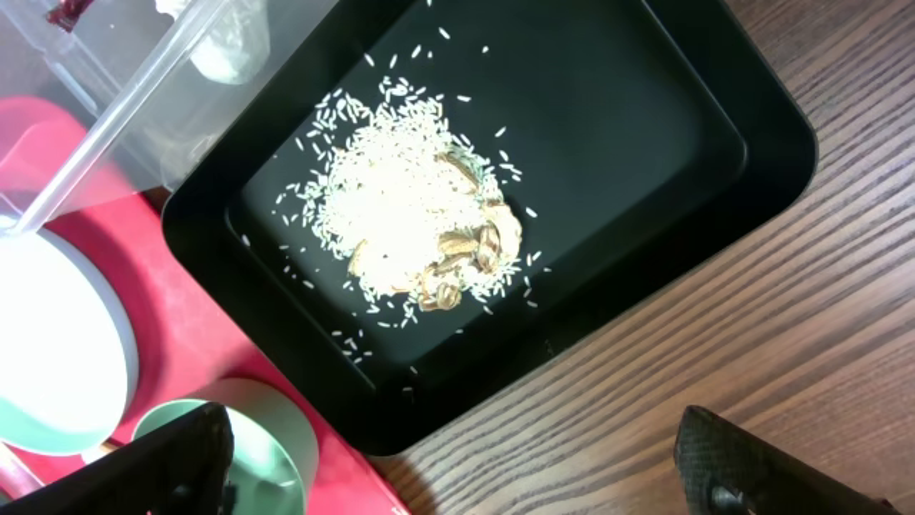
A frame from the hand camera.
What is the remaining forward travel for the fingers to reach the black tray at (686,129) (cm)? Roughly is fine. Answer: About 16 cm
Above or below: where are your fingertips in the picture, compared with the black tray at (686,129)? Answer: Below
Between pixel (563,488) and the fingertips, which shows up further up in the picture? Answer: The fingertips
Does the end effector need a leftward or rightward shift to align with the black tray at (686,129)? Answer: Right
